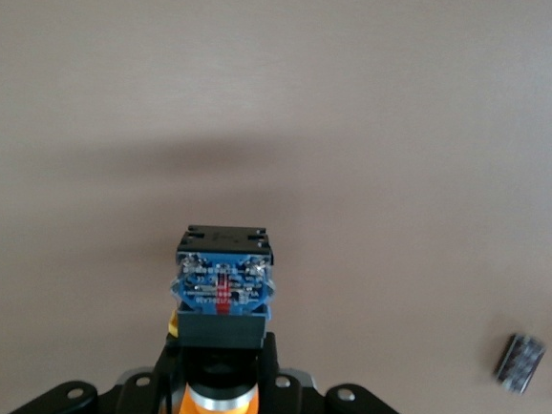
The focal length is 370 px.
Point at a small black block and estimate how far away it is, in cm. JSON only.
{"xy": [520, 361], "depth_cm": 41.3}
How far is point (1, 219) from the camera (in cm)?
33.2
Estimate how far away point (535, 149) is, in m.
0.368
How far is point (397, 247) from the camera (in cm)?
38.1
